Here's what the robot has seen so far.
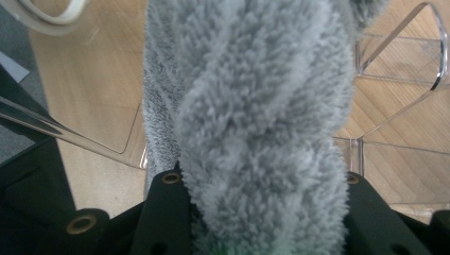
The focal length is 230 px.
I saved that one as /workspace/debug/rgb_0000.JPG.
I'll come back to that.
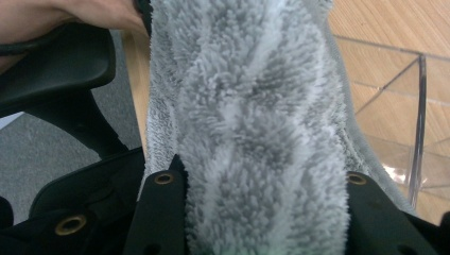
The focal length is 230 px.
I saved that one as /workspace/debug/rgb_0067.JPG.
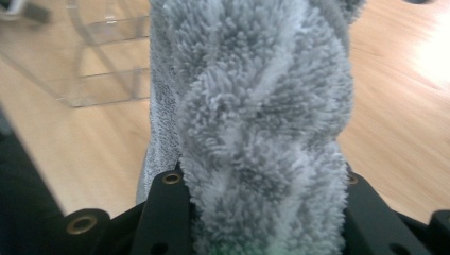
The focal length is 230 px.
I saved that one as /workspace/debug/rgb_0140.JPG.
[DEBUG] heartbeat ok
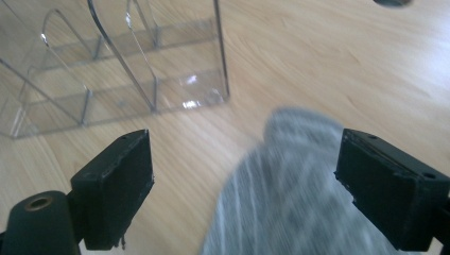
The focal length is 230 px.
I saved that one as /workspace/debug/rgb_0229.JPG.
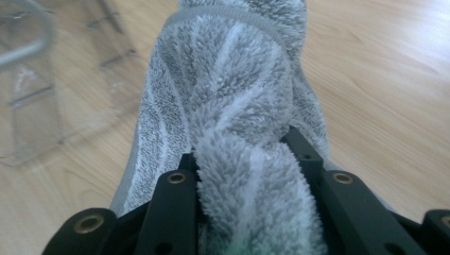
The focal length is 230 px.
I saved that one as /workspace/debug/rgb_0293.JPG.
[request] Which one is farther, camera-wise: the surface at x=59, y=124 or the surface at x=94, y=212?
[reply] the surface at x=59, y=124
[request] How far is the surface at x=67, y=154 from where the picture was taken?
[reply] 21.4 centimeters
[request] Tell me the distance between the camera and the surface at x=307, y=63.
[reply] 23.4 centimeters
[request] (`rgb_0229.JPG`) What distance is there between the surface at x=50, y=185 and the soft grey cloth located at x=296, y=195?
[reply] 22.5 centimeters
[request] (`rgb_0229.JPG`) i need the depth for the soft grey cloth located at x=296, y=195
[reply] 18.6 centimeters
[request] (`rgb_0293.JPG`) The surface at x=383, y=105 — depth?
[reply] 20.4 centimeters
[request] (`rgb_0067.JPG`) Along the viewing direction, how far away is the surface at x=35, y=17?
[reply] 23.2 centimeters
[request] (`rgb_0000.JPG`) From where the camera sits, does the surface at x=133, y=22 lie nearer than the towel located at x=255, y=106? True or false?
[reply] false
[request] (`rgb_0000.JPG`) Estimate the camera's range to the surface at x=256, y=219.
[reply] 6.0 centimeters
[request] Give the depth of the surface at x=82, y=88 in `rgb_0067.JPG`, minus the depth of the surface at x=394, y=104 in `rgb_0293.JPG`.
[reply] 5.0 centimeters
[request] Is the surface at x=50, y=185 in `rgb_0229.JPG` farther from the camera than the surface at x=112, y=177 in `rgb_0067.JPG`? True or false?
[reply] false
